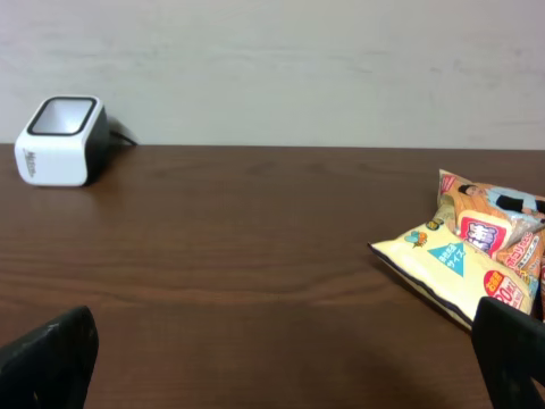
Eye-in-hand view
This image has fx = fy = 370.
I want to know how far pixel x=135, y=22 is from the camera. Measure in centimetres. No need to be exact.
around 51 centimetres

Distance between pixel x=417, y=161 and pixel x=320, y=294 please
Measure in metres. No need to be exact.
around 0.36 metres

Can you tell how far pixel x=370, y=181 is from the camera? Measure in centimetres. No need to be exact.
around 53 centimetres

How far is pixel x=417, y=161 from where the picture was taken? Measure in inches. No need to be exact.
around 24 inches

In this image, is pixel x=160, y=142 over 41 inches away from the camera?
no

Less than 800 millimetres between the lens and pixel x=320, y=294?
yes

